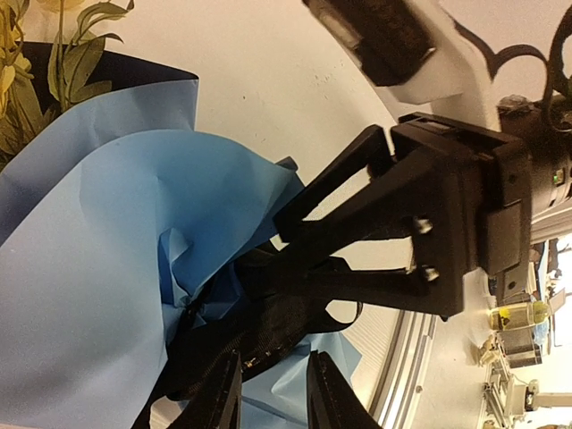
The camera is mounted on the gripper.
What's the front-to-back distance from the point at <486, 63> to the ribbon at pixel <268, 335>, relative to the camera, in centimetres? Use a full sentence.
The depth gap between the point at <486, 63> and the farther ribbon at pixel <268, 335> is 5.3 centimeters.
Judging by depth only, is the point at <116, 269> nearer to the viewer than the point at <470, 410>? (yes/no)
yes
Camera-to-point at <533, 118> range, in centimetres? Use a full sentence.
The estimated depth of the point at <533, 118> from the camera is 10.3 centimeters.
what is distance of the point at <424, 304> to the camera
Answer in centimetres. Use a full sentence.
The point at <424, 304> appears at a camera distance of 10.7 centimeters.
